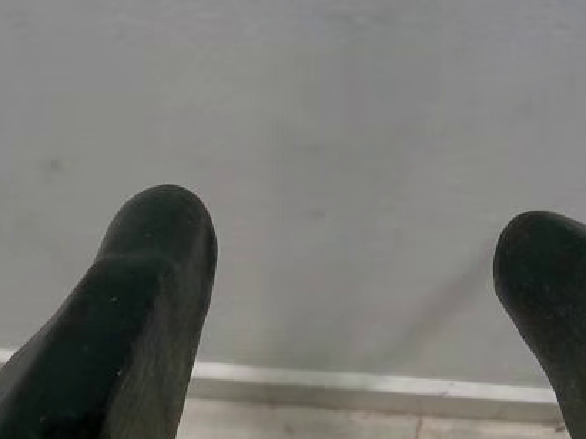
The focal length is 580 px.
The actual distance between the point at (178,158) and the point at (3,211) is close to 0.165 meters.
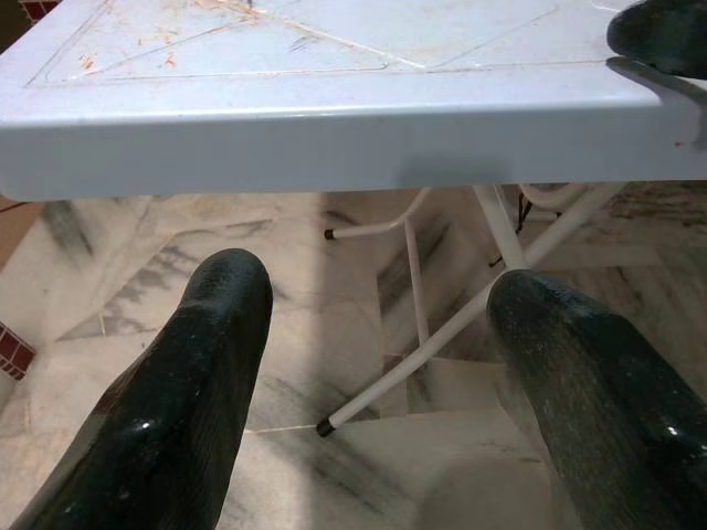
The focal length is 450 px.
The actual distance between the point at (429,357) and the point at (483,396) is close to 0.164 meters.
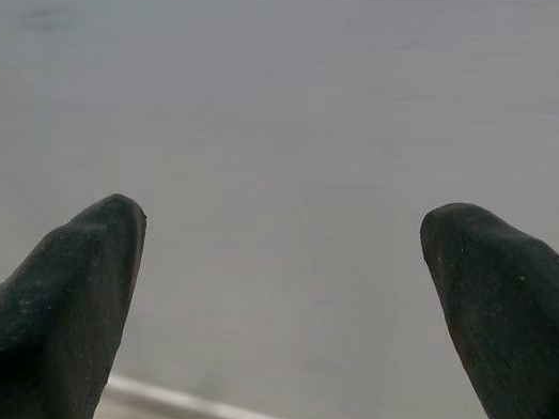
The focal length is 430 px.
The actual distance between the point at (25,314) and the point at (199,404) is close to 0.599 meters.
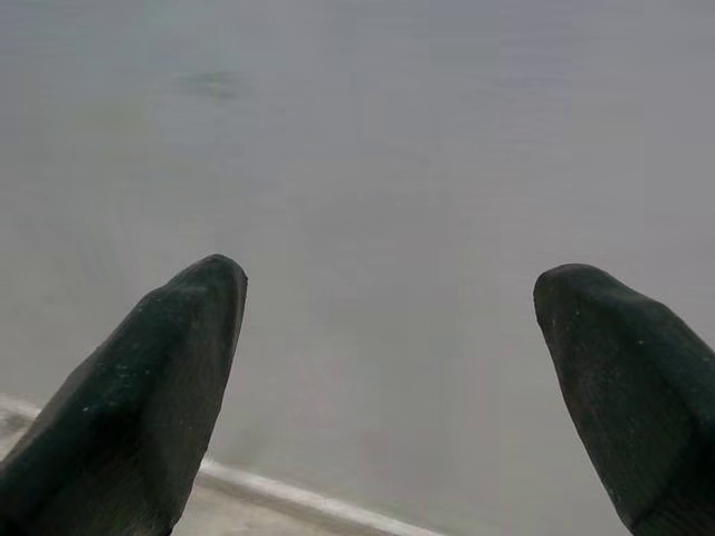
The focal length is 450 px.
The actual distance between the point at (258,469) and the point at (187,481) is close to 0.552 meters.
